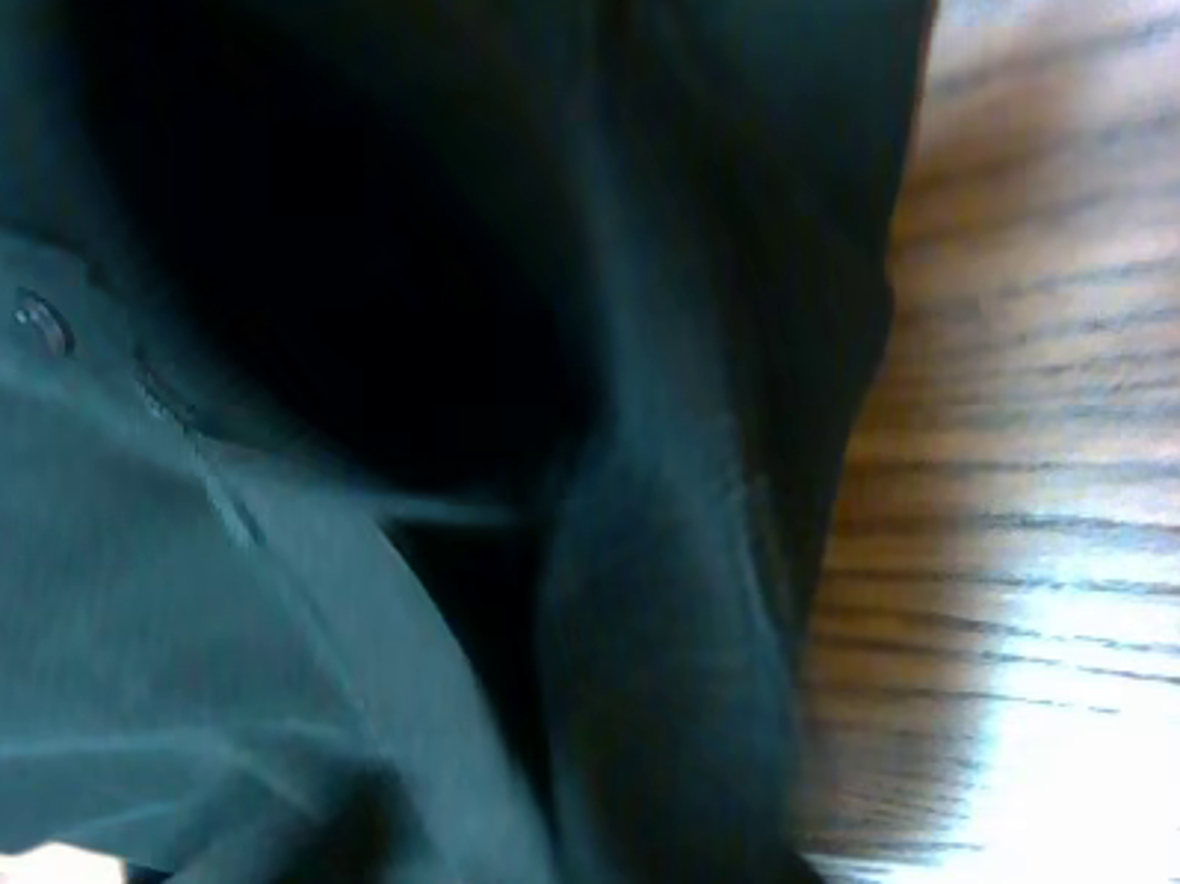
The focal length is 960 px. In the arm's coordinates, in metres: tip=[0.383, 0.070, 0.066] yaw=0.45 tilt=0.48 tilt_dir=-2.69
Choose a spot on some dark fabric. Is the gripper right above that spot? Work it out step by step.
Dark fabric: at (371, 226)
Going straight down, the gripper lands at: (762, 507)
Offset right in the image ≈ -0.057 m
Offset up in the image ≈ 0.044 m
Image right, in the arm's axes = (cos(yaw), sin(yaw)) = (cos(0.45), sin(0.45)) = (0.900, 0.435)
Image up, in the arm's axes = (-sin(yaw), cos(yaw)) = (-0.435, 0.900)
Move = offset right * image right + offset up * image up = -0.057 * (0.900, 0.435) + 0.044 * (-0.435, 0.900) = (-0.070, 0.015) m
New position = tip + move = (0.383, 0.070) + (-0.070, 0.015) = (0.313, 0.085) m
Distance to move = sqrt((-0.070)^2 + 0.015^2) = 0.072 m
Lined up (within 0.02 m)? 0.072 >= 0.02, so no
